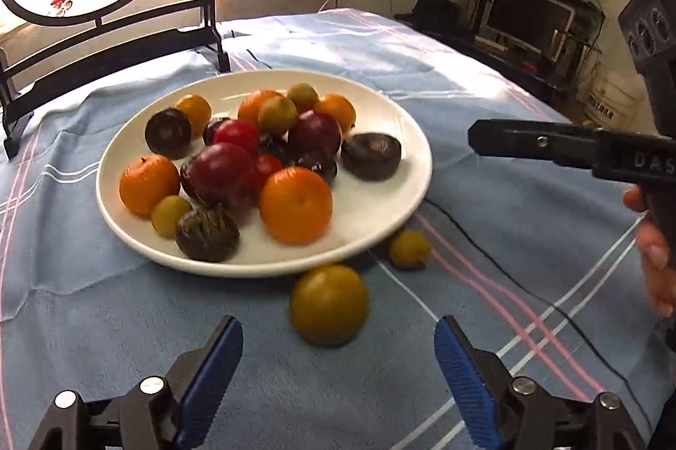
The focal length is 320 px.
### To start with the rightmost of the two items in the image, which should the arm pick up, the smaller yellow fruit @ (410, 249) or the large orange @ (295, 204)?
the smaller yellow fruit

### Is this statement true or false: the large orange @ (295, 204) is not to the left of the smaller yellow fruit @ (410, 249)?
false

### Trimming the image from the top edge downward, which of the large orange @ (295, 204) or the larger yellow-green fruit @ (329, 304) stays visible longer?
the larger yellow-green fruit

